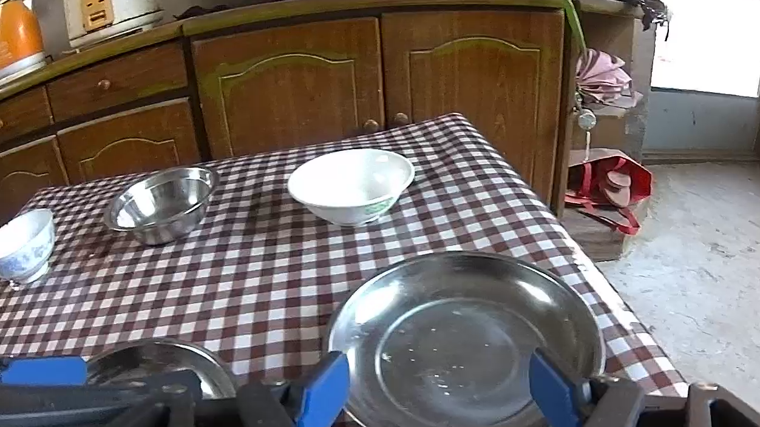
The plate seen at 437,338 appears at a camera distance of 14.5 inches.
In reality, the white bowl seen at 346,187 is 5.6 inches wide.
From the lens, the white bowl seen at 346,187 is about 22.5 inches away.
